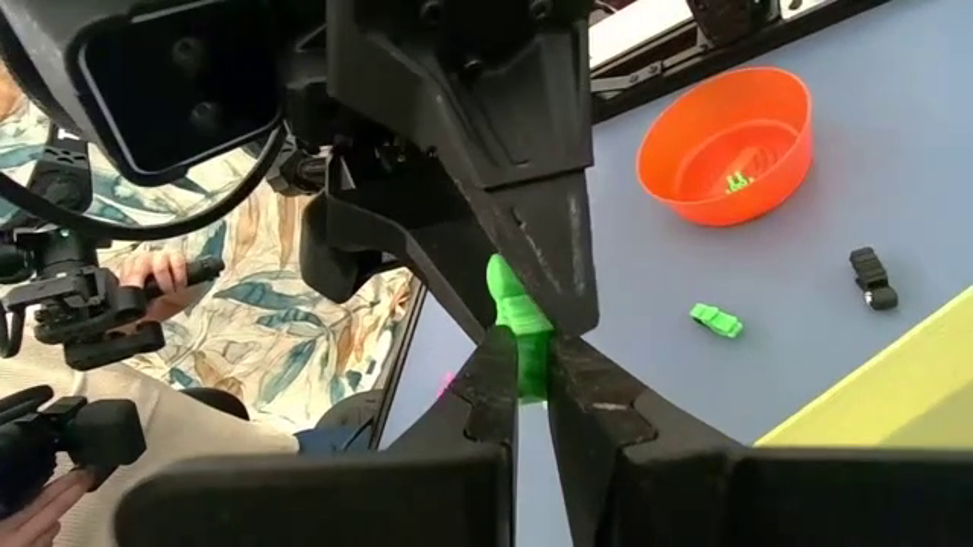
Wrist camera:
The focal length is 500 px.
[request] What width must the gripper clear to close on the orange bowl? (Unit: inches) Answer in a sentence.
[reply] The orange bowl measures 4.6 in across.
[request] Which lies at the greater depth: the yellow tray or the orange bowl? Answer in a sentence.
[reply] Of the pair the yellow tray and the orange bowl, the one farther out is the orange bowl.
